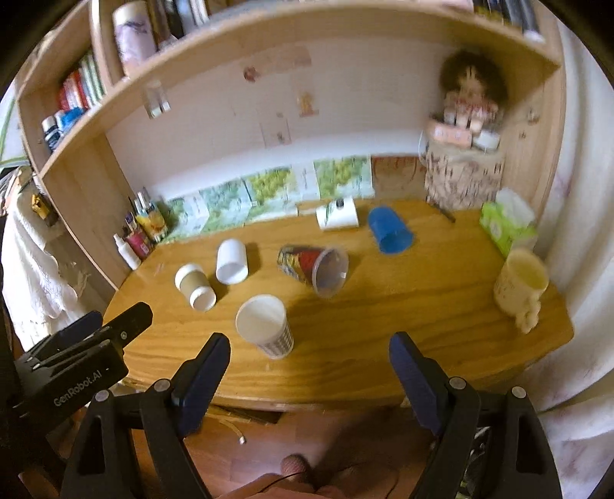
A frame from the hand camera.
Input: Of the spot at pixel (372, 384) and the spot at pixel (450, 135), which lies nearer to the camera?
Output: The spot at pixel (372, 384)
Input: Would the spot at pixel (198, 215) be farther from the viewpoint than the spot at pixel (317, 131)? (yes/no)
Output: Yes
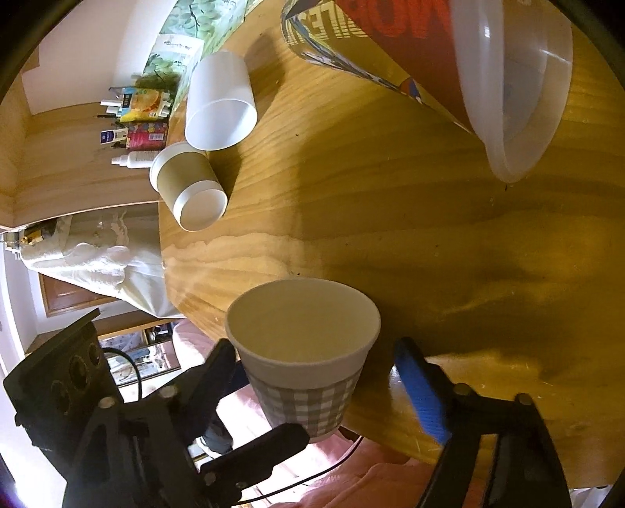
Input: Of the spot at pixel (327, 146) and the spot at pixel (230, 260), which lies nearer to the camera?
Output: The spot at pixel (327, 146)
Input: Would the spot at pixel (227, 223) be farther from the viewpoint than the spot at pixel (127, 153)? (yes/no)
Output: No
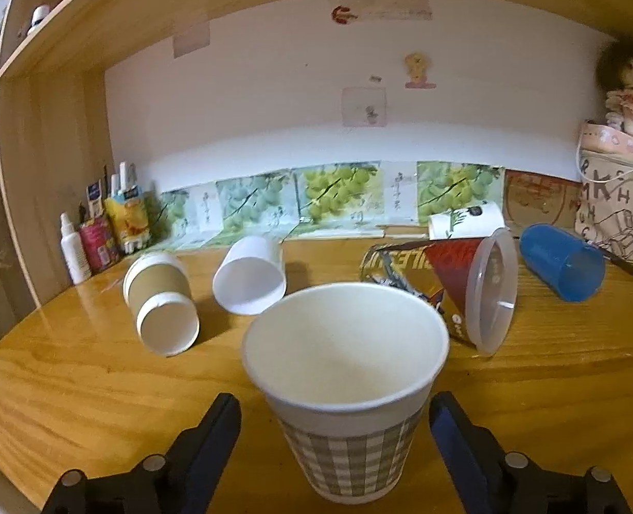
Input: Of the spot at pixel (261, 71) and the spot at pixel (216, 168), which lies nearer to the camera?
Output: The spot at pixel (261, 71)
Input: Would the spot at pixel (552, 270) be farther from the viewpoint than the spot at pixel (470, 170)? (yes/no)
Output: No
